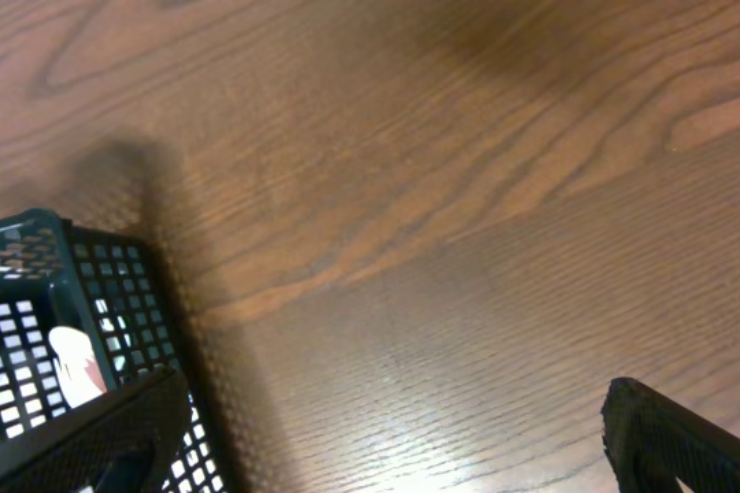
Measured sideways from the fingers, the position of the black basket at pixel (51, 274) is 10.3 in left.
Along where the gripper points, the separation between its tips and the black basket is 8.7 in.
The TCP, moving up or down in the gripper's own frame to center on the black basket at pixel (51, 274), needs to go 3.5 in down.
